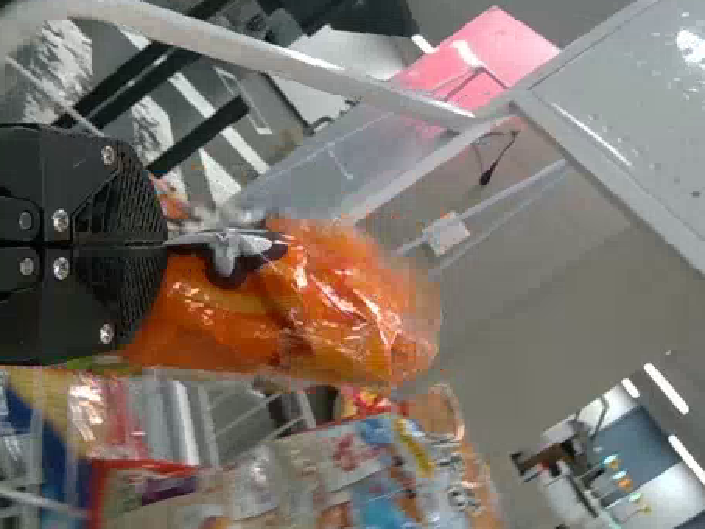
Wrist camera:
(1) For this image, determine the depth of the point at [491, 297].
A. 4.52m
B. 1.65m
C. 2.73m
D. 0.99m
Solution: B. 1.65m
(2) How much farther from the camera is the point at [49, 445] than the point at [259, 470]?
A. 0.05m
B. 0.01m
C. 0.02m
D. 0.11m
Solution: A. 0.05m
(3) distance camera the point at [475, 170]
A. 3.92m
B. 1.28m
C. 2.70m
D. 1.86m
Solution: D. 1.86m
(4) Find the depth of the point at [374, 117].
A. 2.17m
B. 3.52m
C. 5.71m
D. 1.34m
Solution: A. 2.17m
